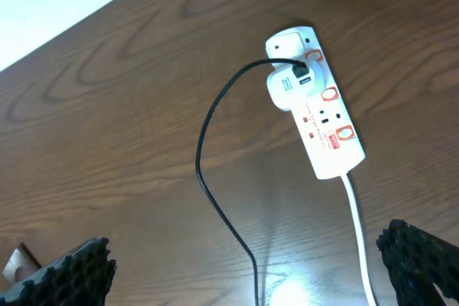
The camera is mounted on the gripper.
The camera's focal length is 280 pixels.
Estimate the straight-line distance from the gripper tips to the white plastic adapter at [303, 96].
roughly 0.272 meters

